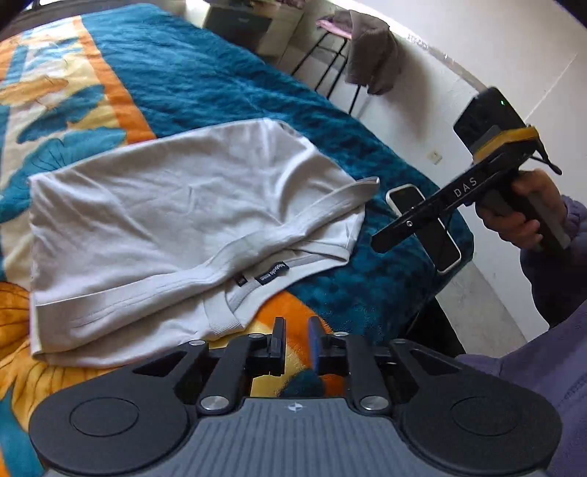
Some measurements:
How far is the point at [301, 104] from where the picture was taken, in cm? 50 cm
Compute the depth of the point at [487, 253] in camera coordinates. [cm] 155 cm
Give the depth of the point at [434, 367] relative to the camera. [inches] 3 in
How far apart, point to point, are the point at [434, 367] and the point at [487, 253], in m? 1.95 m
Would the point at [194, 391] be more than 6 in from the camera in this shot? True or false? False
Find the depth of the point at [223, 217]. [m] 0.29 m
